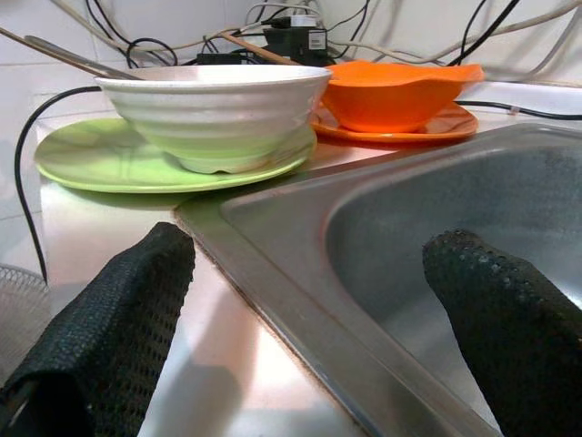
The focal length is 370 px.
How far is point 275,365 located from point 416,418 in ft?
0.134

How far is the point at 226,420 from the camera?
0.312 ft

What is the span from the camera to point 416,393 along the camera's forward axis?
0.099 m

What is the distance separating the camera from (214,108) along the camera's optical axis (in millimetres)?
199

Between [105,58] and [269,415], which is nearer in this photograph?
[269,415]

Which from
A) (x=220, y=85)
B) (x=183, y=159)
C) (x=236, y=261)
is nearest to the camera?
(x=236, y=261)

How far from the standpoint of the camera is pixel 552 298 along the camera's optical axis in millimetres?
65

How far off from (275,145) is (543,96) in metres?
0.412

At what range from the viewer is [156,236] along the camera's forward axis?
0.090 m

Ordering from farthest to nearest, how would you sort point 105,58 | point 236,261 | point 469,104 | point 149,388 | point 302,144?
point 105,58
point 469,104
point 302,144
point 236,261
point 149,388

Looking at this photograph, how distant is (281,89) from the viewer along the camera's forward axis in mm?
204

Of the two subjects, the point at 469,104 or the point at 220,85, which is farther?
the point at 469,104

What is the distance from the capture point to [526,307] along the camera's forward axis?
0.217ft

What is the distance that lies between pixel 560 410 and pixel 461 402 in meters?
0.044

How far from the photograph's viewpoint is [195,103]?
19.6 cm

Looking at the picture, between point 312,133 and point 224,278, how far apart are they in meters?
0.206

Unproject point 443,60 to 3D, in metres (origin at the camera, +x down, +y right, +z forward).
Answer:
(-0.234, 0.232, 0.553)

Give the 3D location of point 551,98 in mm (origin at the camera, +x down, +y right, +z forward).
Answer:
(-145, 329, 457)

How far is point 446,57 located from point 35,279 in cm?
81.0

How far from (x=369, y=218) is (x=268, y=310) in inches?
6.15

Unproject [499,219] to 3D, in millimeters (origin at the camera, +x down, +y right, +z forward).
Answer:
(6, 214, 372)

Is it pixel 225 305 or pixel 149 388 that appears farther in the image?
pixel 225 305

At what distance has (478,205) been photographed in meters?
0.353
